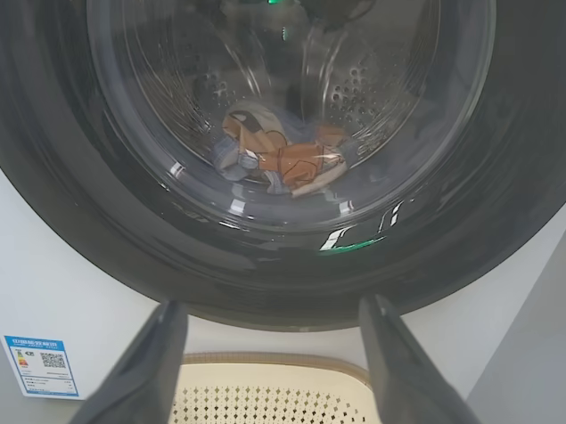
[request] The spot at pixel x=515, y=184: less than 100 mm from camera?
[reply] No.
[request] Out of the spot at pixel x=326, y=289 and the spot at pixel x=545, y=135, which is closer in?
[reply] The spot at pixel x=545, y=135.
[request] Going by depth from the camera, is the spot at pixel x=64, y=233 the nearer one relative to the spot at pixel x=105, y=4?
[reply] No.
